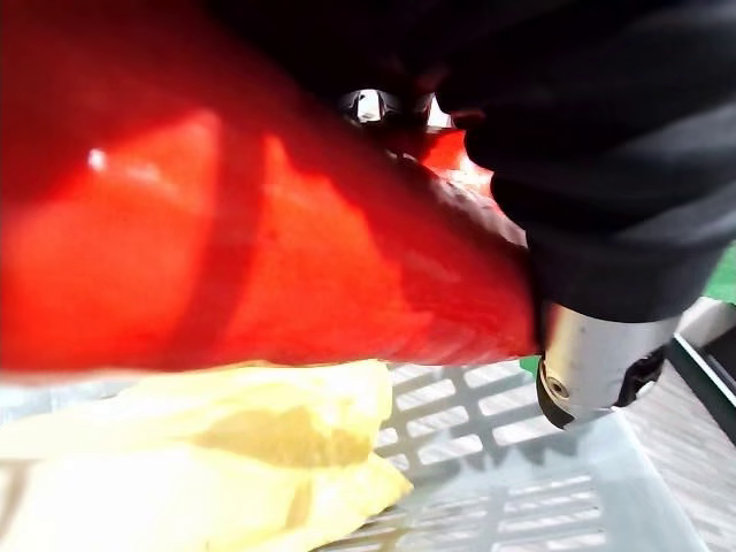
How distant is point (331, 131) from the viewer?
0.065 m

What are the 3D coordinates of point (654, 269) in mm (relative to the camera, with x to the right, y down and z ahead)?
(52, -3, 65)

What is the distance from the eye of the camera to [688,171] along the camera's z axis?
0.175 feet

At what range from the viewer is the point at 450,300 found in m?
0.084

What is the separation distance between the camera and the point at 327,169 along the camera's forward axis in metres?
0.062

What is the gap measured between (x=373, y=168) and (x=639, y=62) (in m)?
0.041

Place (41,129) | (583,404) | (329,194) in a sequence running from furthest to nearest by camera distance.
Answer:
(583,404), (329,194), (41,129)

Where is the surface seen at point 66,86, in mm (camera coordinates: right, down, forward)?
(-38, -24, 42)

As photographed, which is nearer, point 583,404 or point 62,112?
point 62,112

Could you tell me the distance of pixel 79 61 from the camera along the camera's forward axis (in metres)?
0.043

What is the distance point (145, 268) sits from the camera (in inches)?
2.03

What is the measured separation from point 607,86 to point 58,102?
7.1 centimetres

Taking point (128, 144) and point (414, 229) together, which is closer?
point (128, 144)

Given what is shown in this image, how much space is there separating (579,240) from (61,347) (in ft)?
0.287

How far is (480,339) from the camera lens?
0.289 feet

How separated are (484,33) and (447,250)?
0.135ft

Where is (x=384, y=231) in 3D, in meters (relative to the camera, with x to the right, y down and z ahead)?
(0.001, -0.011, 0.072)

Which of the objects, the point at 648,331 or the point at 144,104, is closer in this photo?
the point at 144,104

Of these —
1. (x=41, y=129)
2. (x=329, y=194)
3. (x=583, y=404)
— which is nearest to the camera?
(x=41, y=129)

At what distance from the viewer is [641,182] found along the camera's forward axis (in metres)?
0.051

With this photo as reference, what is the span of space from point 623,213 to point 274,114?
0.199 ft

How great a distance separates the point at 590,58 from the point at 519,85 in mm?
11

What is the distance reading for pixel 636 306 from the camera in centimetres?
7.5
